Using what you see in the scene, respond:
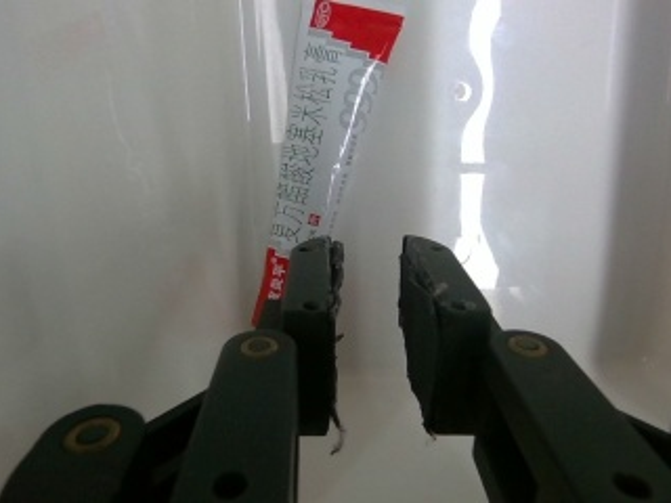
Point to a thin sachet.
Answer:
(332,135)

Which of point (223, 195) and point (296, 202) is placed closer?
point (296, 202)

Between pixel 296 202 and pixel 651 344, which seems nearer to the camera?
pixel 296 202

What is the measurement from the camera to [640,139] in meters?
0.16

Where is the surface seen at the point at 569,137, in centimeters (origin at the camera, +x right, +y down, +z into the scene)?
(8.2, -4.0, 16.1)

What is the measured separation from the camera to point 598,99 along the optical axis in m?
0.16

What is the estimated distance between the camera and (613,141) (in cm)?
16.0

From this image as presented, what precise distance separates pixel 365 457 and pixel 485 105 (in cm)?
14.9

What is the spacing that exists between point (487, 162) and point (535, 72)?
0.03m

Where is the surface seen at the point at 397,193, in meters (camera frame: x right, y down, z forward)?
(0.023, -0.021, 0.169)

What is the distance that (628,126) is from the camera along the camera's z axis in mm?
159

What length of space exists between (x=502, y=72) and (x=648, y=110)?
0.05m

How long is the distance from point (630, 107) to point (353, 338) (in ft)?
0.42

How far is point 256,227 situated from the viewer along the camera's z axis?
0.17 meters

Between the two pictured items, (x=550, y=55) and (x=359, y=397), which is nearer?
(x=550, y=55)

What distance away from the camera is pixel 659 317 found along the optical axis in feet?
0.57

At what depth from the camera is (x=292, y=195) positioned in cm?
14.3

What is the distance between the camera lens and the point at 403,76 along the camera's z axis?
0.524 feet
